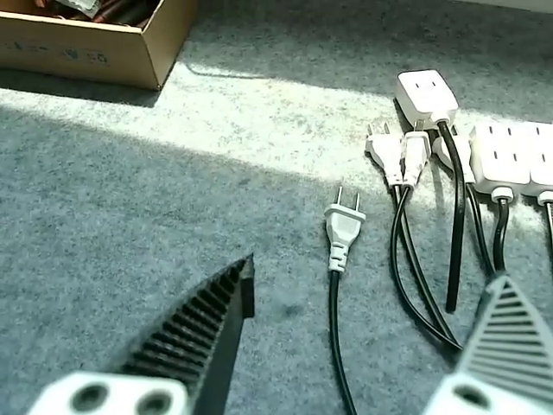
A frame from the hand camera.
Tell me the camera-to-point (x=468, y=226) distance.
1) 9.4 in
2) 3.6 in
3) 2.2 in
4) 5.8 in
1

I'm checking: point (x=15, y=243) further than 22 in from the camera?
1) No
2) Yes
1

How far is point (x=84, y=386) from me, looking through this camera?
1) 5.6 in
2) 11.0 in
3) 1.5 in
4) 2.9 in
4

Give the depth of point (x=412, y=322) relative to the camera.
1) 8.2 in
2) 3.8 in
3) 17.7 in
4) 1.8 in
1

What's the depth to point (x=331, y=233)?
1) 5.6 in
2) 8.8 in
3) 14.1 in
2

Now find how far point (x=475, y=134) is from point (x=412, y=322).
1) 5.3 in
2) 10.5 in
1

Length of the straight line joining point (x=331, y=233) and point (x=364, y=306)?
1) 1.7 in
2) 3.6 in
1

